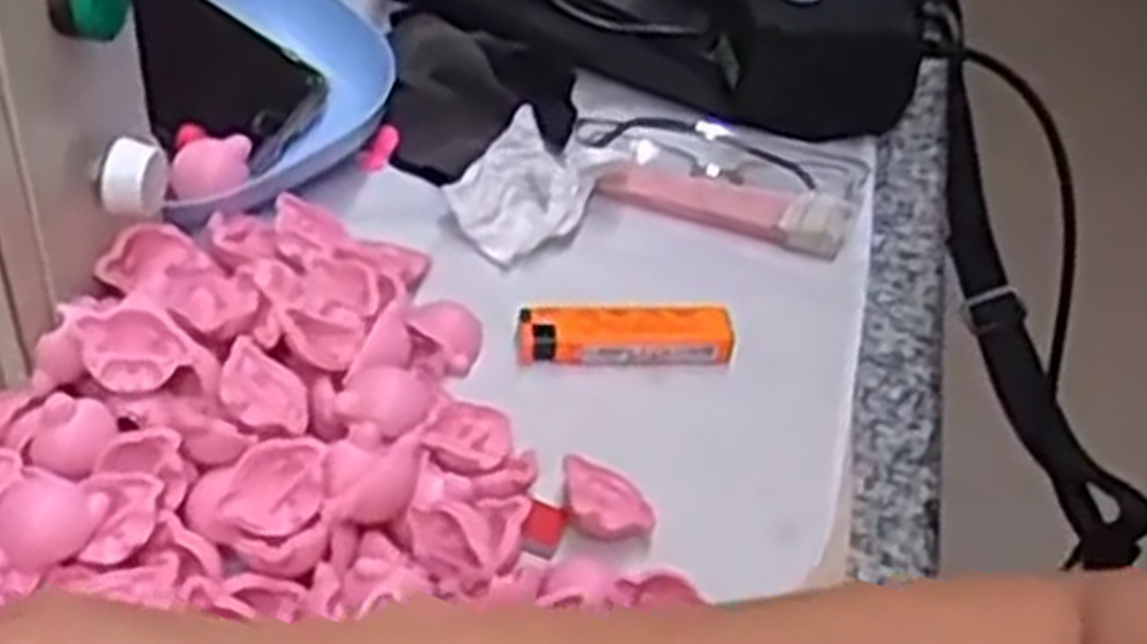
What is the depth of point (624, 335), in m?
0.560
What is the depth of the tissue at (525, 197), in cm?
60.9
